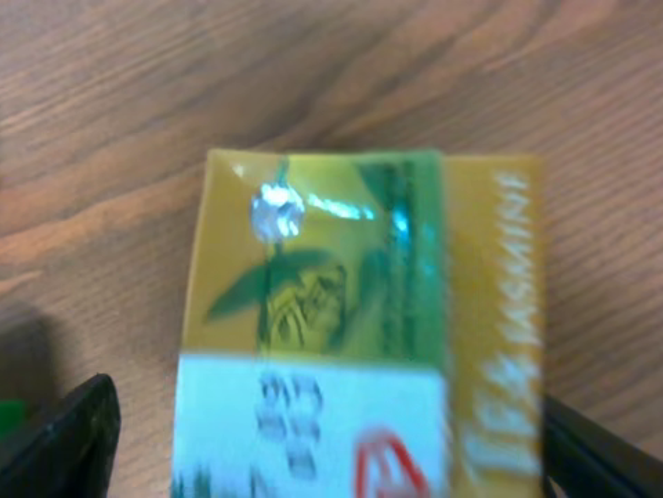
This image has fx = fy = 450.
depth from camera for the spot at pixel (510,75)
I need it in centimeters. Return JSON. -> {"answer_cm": 20.1}
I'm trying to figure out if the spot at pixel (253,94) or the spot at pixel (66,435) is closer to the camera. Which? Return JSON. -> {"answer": "spot at pixel (66,435)"}
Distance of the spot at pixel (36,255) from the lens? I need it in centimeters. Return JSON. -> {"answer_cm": 18.9}
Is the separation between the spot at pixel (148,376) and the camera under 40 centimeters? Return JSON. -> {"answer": true}
